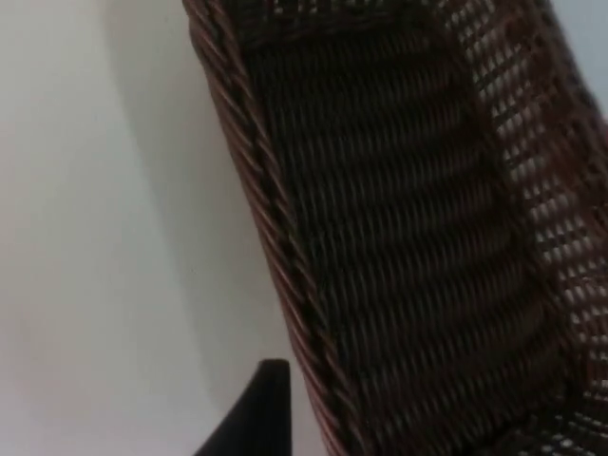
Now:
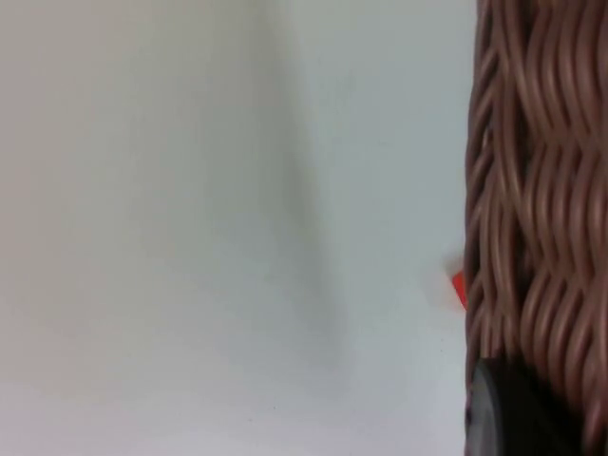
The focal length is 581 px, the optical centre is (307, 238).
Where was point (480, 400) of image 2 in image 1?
on the gripper
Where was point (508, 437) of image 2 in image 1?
on the gripper
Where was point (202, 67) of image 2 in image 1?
out of view
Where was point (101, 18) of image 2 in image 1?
out of view
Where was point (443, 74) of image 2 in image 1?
out of view
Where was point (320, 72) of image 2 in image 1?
out of view
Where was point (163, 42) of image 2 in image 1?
out of view
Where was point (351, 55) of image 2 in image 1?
out of view
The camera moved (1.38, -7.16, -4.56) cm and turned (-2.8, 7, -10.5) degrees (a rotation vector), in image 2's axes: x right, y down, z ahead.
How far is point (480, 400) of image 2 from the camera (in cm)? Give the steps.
Same point in image 1: it moves with the camera, so can't triangulate
Depth: about 12.2 cm
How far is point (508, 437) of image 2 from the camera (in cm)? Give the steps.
Same point in image 1: it moves with the camera, so can't triangulate
Depth: about 11.0 cm
